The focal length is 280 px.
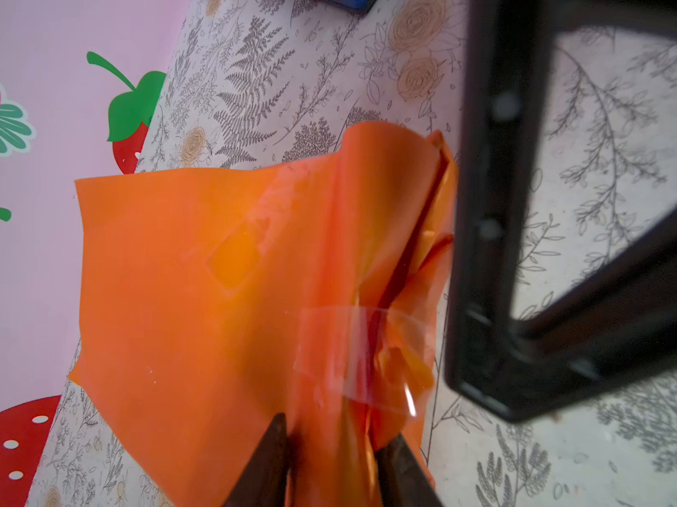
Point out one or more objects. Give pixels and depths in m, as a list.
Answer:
- taped wrapping paper (160,285): 0.141 m

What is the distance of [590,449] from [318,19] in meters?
0.310

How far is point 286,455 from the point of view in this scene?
0.083 m

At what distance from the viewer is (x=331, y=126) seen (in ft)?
0.694

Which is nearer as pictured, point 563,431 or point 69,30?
point 563,431

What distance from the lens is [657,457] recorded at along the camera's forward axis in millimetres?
101

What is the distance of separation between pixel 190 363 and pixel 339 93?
19.2 cm

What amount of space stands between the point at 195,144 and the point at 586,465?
1.190 ft

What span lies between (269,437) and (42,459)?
0.470m

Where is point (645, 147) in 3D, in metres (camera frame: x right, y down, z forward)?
(0.129, -0.042, 0.122)

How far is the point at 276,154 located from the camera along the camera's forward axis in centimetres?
23.3

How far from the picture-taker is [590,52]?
0.139 m

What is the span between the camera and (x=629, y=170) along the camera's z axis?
123 millimetres

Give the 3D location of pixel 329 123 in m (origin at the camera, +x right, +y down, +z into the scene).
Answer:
(-0.007, -0.089, 0.213)

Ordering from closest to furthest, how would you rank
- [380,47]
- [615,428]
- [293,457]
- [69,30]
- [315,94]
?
[293,457] → [615,428] → [380,47] → [315,94] → [69,30]

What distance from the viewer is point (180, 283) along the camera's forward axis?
0.135 meters

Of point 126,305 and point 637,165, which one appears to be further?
point 126,305

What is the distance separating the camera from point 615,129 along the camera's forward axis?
0.128 m
